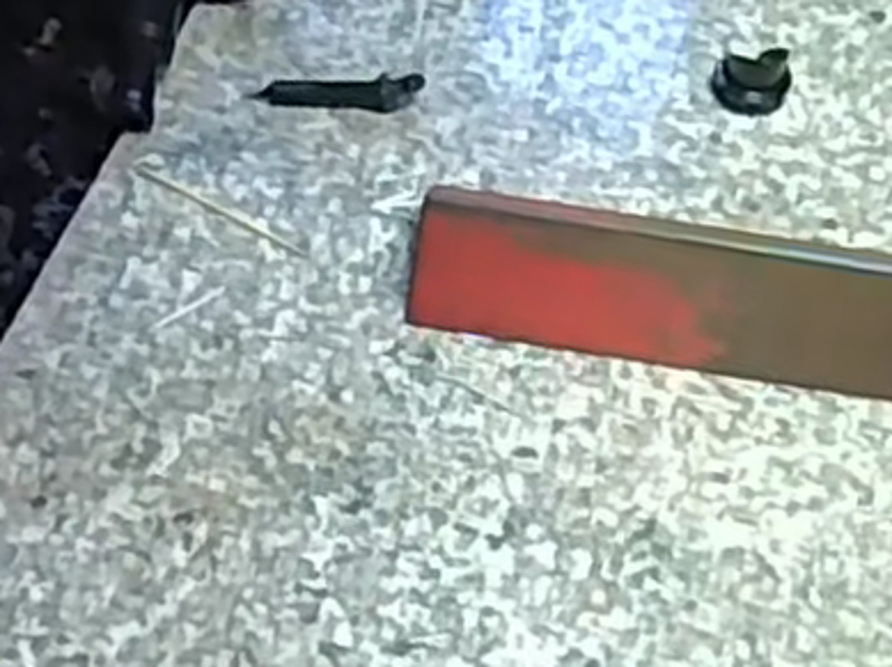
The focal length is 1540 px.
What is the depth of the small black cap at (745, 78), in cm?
47.5
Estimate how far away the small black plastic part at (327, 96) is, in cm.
47.3
